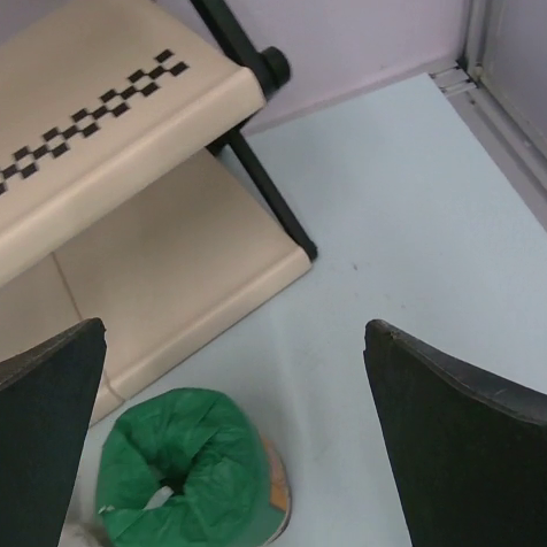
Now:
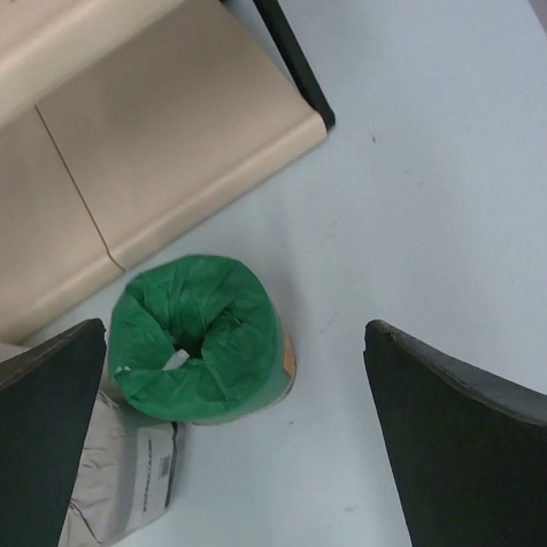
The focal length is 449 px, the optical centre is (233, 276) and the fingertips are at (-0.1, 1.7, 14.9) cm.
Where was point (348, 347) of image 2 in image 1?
[345, 475]
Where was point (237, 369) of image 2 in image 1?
[220, 506]
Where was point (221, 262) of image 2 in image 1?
[205, 395]
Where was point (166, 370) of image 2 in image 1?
[149, 509]
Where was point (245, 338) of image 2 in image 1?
[227, 473]
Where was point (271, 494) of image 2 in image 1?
out of view
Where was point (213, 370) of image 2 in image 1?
[195, 508]
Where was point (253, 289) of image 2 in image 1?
[234, 421]
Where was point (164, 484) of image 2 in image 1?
out of view
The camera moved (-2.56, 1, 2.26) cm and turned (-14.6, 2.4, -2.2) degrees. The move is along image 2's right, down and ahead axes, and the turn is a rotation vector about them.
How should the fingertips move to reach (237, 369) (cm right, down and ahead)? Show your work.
Match in image 1: (220, 506)
Lens distortion: small
Corrected for the turn = (220, 506) rotated by (14.6, -2.4, 2.2) degrees = (197, 375)
Parallax in x = 197 - 237 = -40 px
Pixels from centre = 197 - 233 = -36 px
Depth = (focal length × move right - pixels from centre × move ahead) / parallax = (449 × (-2.56) - (-36) × 2.26) / (-40) = (-1149.44 - (-81.36)) / (-40) = -1068.08 / (-40) = 26.7 cm
Right of the camera = (x - centre x) × depth / focal length = (237 - 233) × 26.7 / 449 = 0.2 cm
Down from the camera = (y - centre y) × depth / focal length = (369 - 276) × 26.7 / 449 = 5.5 cm
From the fingertips = (right, down, depth) - fingertips = (0.2, 5.5, 26.7) - (-0.1, 1.7, 14.9) = (0.3, 3.8, 11.8) cm
Between the fingers? no
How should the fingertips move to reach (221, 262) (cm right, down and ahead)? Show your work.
Match in image 1: (205, 395)
Lens distortion: small
Corrected for the turn = (205, 395) rotated by (14.6, -2.4, 2.2) degrees = (185, 277)
Parallax in x = 185 - 221 = -36 px
Pixels from centre = 185 - 233 = -48 px
Depth = (focal length × move right - pixels from centre × move ahead) / parallax = (449 × (-2.56) - (-48) × 2.26) / (-36) = (-1149.44 - (-108.48)) / (-36) = -1040.96 / (-36) = 28.9 cm
Right of the camera = (x - centre x) × depth / focal length = (221 - 233) × 28.9 / 449 = -0.8 cm
Down from the camera = (y - centre y) × depth / focal length = (262 - 276) × 28.9 / 449 = -0.9 cm
From the fingertips = (right, down, depth) - fingertips = (-0.8, -0.9, 28.9) - (-0.1, 1.7, 14.9) = (-0.7, -2.6, 14.0) cm
Between the fingers? no
